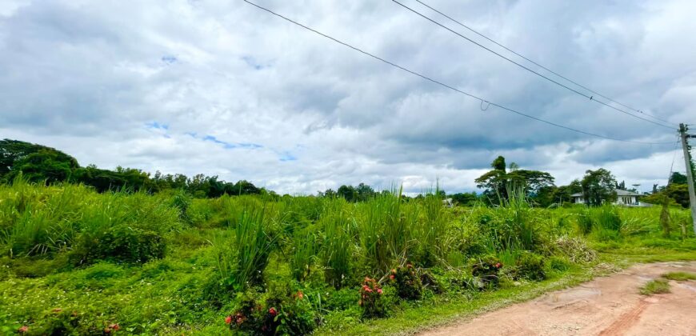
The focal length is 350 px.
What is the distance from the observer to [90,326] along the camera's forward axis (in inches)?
117

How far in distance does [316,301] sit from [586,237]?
11.7 metres

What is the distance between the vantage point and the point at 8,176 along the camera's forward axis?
15070mm

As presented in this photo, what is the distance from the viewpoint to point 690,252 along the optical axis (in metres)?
9.70

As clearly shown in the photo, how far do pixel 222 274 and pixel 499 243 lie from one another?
565 cm

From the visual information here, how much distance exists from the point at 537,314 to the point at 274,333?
10.0 ft

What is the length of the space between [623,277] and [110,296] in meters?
8.13

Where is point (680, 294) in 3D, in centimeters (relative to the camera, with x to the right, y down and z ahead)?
(488, 185, 507)

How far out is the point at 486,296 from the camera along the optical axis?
4809 millimetres

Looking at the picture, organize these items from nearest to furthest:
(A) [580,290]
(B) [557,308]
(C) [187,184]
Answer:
(B) [557,308]
(A) [580,290]
(C) [187,184]

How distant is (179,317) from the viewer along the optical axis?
3783 mm

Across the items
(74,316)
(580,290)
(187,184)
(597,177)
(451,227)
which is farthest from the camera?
(597,177)

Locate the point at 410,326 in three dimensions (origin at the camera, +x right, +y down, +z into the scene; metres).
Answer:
(0.66, 1.67, 3.63)

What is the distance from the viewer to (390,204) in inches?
209

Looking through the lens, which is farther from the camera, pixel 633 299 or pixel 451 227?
pixel 451 227

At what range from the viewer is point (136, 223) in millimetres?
6473

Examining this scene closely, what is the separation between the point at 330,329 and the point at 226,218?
26.3 ft

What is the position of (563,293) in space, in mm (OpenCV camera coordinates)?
(3188, 1851, 5113)

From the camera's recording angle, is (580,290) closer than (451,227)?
Yes

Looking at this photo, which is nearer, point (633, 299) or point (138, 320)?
point (138, 320)

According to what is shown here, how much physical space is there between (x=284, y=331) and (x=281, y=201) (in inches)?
193

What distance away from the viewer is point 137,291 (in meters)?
4.39

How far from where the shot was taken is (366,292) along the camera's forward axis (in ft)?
12.9
